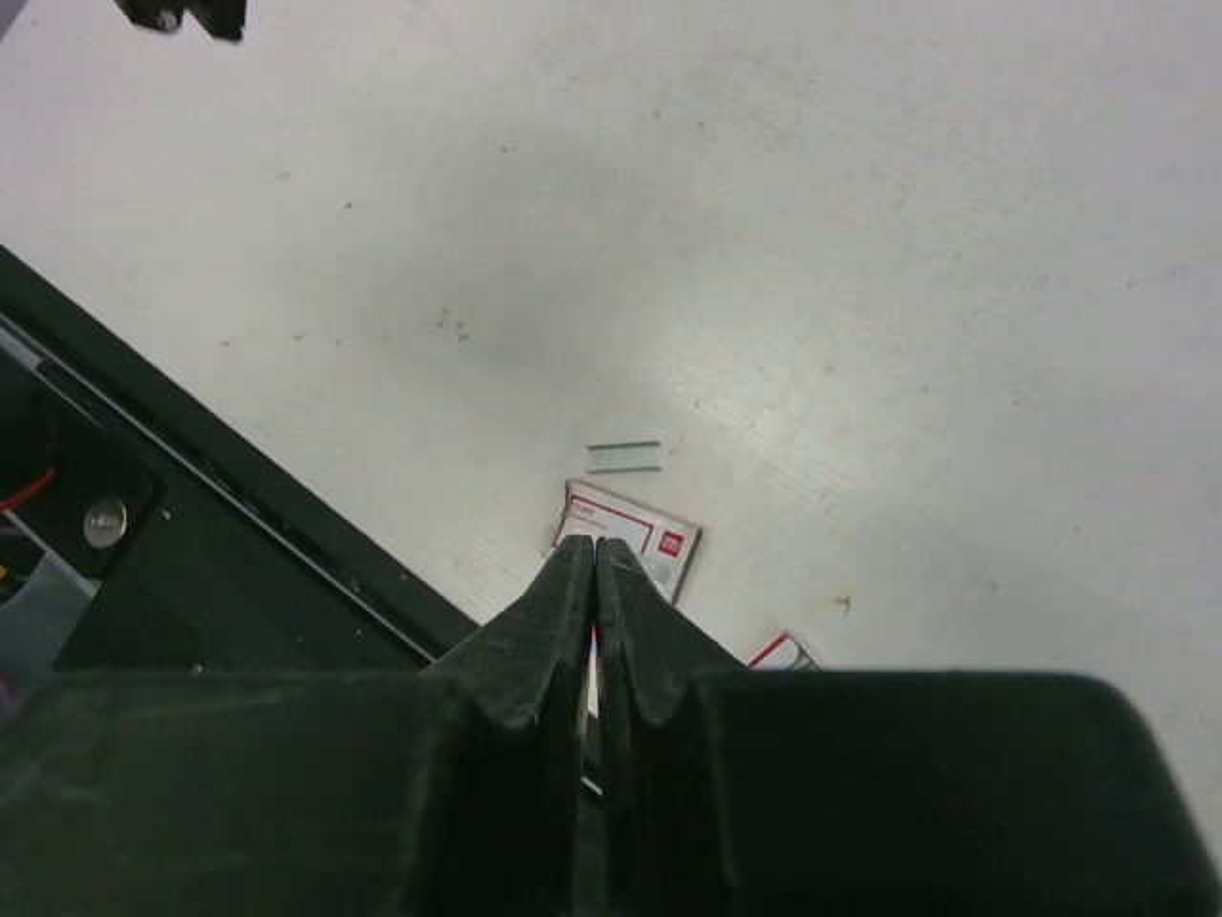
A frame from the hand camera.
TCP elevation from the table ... 8.0 in
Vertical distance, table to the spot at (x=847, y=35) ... 0.0 in
